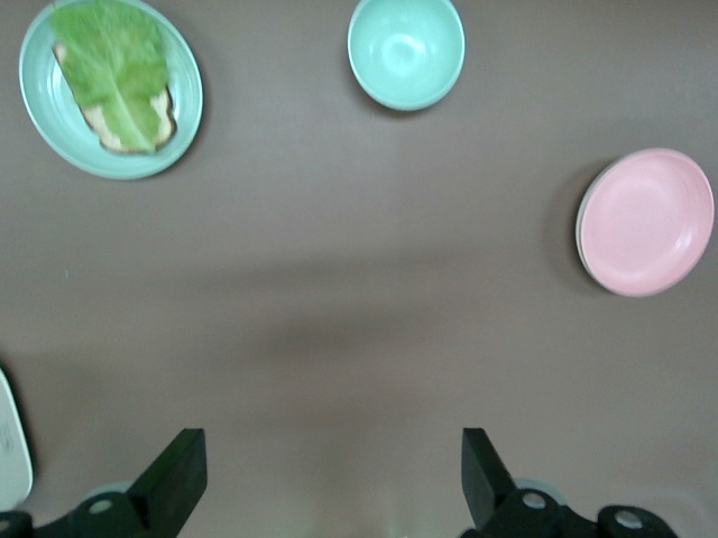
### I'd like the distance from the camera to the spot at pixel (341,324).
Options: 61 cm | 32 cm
61 cm

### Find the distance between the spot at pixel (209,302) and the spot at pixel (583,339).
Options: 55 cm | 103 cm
55 cm

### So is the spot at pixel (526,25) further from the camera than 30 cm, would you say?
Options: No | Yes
Yes

